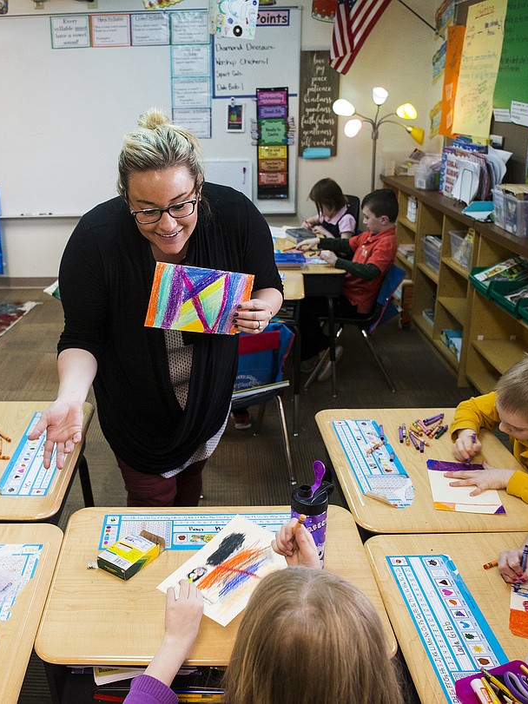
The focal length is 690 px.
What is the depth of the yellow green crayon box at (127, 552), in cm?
144.9
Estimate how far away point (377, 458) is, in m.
1.794
